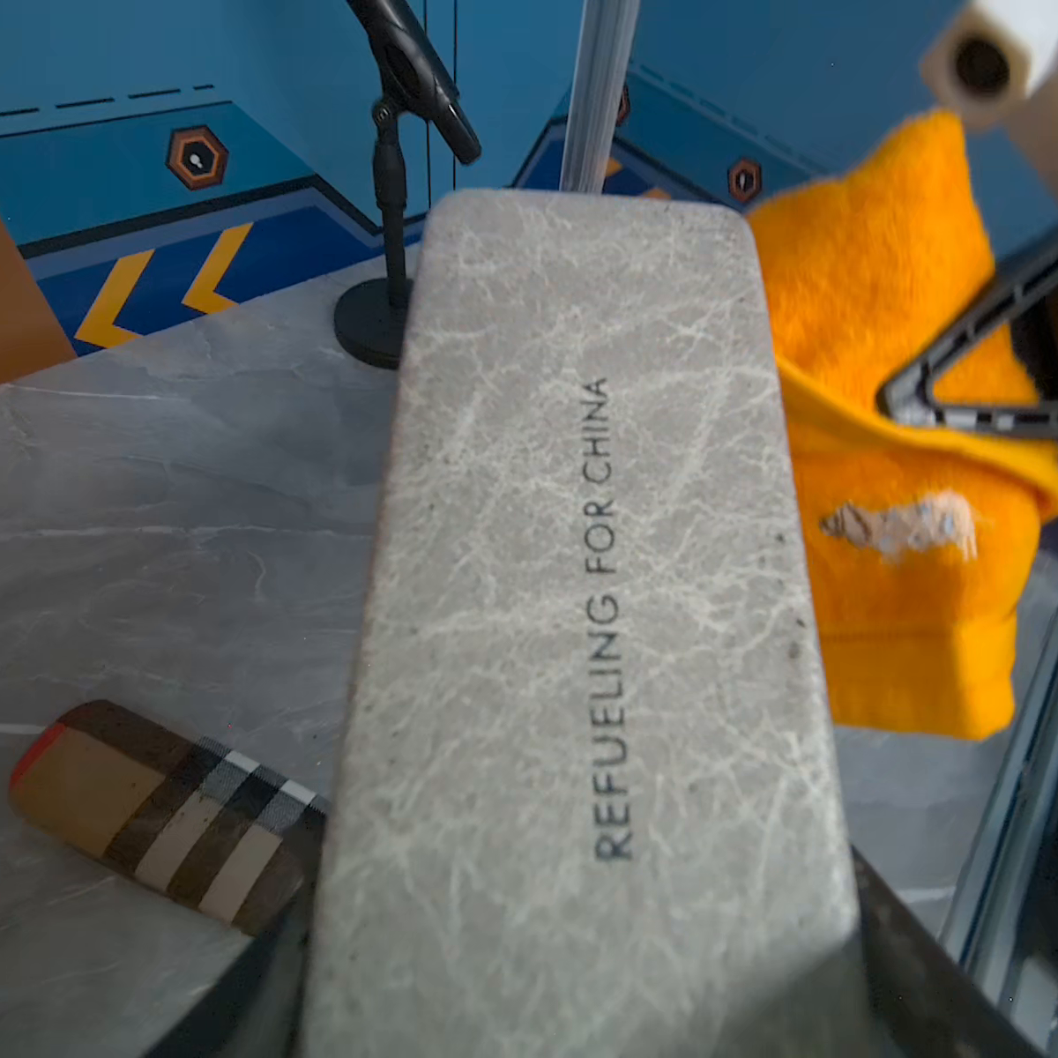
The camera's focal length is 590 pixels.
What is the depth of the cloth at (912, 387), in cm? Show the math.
Actual size ~ 17.1 cm
Edge pixels: (873, 153), (972, 738)
Apparent size = sqrt((972 - 873)**2 + (738 - 153)**2) = 593 px
Depth = focal length * actual size / apparent size = 590 * 17.1 / 593 = 17.0 cm
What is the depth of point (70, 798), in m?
0.277
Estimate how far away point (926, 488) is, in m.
0.182
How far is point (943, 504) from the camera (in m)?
0.181
